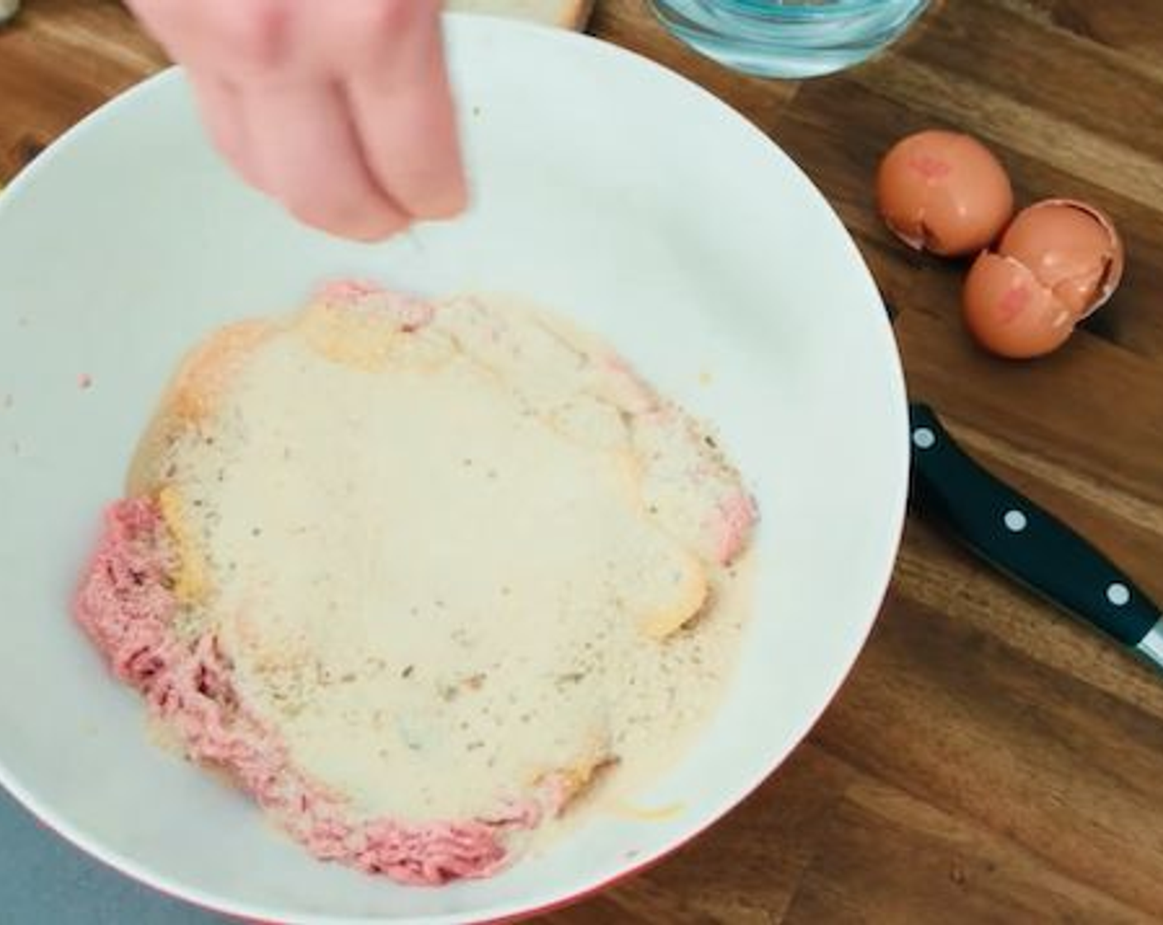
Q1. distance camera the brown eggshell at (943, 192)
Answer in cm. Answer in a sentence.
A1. Relative to the camera, the brown eggshell at (943, 192) sits at a depth of 85.9 centimetres.

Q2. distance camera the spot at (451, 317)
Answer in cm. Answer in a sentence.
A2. Relative to the camera, the spot at (451, 317) sits at a depth of 86.7 centimetres.

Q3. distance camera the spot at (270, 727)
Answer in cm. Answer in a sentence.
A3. Relative to the camera, the spot at (270, 727) sits at a depth of 79.6 centimetres.

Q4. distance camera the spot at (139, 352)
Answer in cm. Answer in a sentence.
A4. Relative to the camera, the spot at (139, 352) sits at a depth of 85.5 centimetres.

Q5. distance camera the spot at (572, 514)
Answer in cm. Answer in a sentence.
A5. Relative to the camera, the spot at (572, 514) sits at a depth of 83.0 centimetres.

